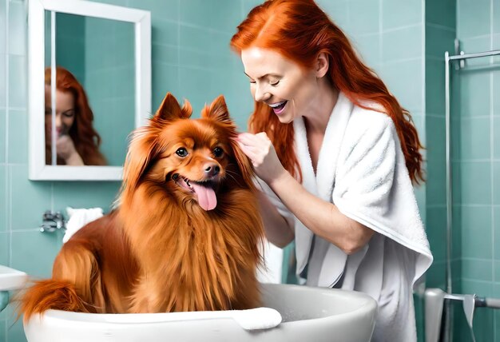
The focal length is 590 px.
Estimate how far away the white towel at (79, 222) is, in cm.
223.4
